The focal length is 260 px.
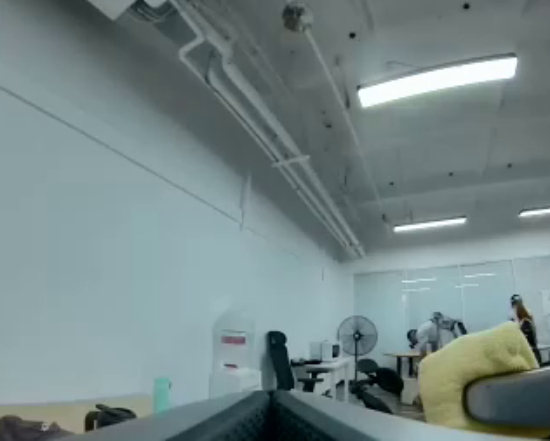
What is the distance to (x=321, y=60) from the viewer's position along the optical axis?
1.92 m

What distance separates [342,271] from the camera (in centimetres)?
544.6

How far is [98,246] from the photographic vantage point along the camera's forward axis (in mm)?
1286

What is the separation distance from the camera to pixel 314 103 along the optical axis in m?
3.30

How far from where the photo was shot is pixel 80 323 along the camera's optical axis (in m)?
1.10

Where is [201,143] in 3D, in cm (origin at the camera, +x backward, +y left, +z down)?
(-223.8, 63.2, -67.3)

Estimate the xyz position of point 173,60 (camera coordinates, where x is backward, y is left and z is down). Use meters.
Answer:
(-2.066, 0.851, -1.399)

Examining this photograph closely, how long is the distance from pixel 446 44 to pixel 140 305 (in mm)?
3325

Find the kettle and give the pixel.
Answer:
(107, 417)

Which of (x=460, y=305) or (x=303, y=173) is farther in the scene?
(x=460, y=305)

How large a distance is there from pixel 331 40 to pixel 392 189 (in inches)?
124.72

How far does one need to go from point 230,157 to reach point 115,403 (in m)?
2.24

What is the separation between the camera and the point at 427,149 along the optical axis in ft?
12.20

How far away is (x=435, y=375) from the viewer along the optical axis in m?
0.14

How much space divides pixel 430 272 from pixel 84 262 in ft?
18.59

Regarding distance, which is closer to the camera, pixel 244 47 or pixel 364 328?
pixel 244 47

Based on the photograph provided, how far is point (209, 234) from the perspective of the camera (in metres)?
2.14

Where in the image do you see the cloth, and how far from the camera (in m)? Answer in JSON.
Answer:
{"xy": [474, 375], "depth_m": 0.124}

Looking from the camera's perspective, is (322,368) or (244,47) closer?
(244,47)
